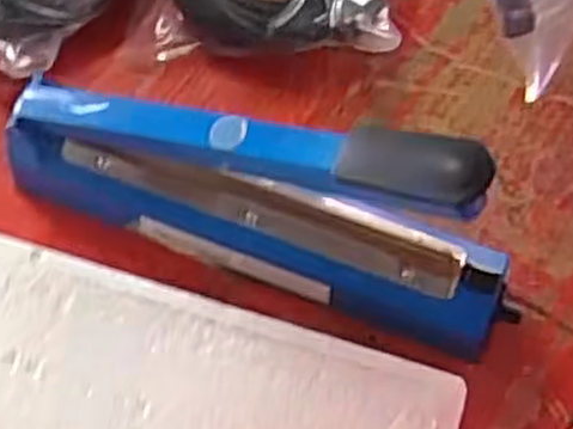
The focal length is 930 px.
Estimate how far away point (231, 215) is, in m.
0.607
